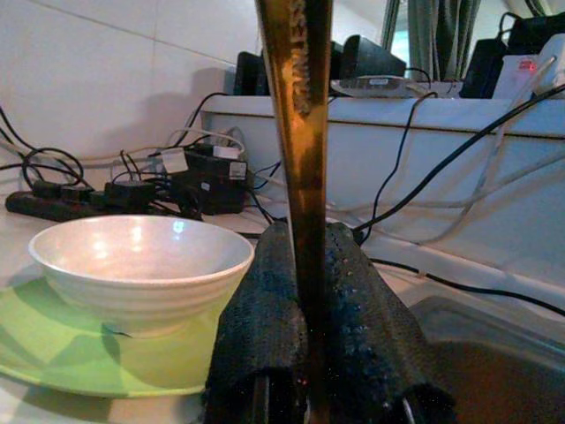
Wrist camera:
Operator: Estimate, in the real 3D scene, the distance from pixel (267, 287) to pixel (76, 281).
1. 0.128 m
2. 0.191 m
Robot: 2
Operator: Estimate depth: pixel (99, 56).
1. 1.380 m
2. 0.665 m
3. 0.321 m
4. 2.863 m
Robot: 2
Operator: Which one is less deep in the scene, pixel (136, 169) or pixel (110, 268)?
1. pixel (136, 169)
2. pixel (110, 268)
Robot: 2
Operator: With pixel (76, 281) as zero, what's the depth of pixel (158, 346)?
1. 0.072 m
2. 0.043 m
Robot: 2
Operator: farther from camera: pixel (267, 287) or pixel (230, 213)?
1. pixel (230, 213)
2. pixel (267, 287)
Robot: 1
Operator: Measure how far pixel (230, 213) and pixel (158, 346) are from each other.
1. 0.103 m
2. 0.050 m
3. 0.440 m
4. 0.213 m
Robot: 3
